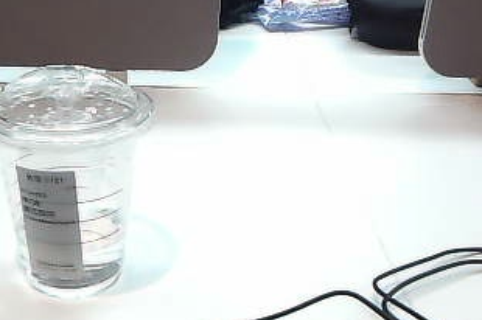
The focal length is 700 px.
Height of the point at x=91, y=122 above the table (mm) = 108
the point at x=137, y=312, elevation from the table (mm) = 0
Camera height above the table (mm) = 243
